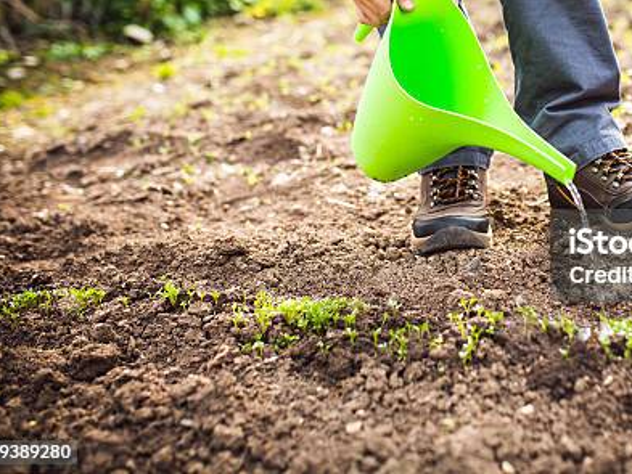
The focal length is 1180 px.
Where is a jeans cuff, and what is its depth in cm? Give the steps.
Location: (462, 159)
Endpoints: (420, 171), (491, 155)
Apparent size = √((491 − 420)² + (171 − 155)²) = 73 px
Real size ≈ 11.4 cm
Depth = focal length × real size ÷ apparent size = 1180 × 11.4 ÷ 73 = 184.3 cm
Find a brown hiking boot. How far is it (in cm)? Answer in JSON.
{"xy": [629, 195], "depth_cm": 173.9}
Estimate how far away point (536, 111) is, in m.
1.819
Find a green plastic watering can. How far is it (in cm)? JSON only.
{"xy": [436, 92], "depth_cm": 175.1}
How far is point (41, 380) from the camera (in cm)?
156.1
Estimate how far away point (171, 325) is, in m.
1.675
